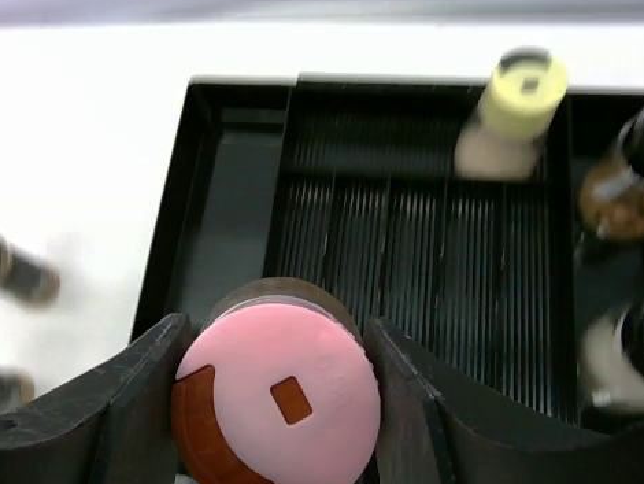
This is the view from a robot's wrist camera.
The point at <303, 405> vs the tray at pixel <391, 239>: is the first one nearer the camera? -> yes
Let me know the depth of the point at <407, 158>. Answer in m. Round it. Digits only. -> 0.45
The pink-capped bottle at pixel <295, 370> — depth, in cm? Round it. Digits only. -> 12
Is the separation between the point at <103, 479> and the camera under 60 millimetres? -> no
